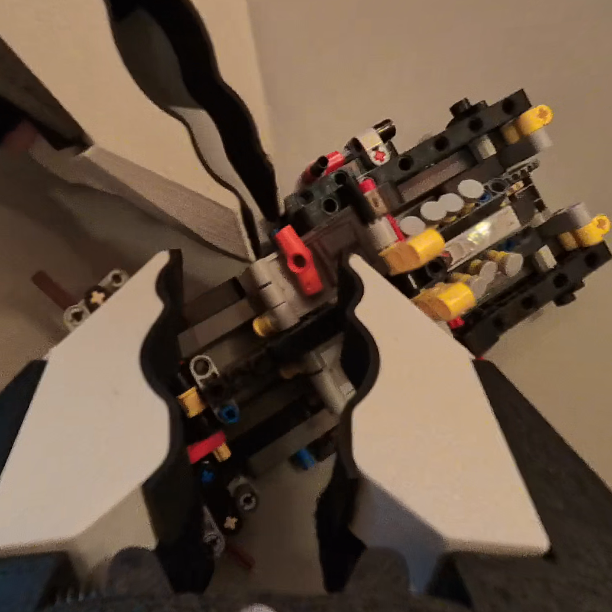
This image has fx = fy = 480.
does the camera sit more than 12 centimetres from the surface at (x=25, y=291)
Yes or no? yes
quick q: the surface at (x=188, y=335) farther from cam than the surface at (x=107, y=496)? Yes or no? yes
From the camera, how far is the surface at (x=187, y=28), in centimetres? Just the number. 12.3
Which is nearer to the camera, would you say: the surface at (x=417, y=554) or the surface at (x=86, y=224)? surface at (x=417, y=554)
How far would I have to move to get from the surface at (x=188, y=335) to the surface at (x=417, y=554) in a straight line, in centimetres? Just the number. 11.1
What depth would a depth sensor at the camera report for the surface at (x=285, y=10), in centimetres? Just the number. 19.5
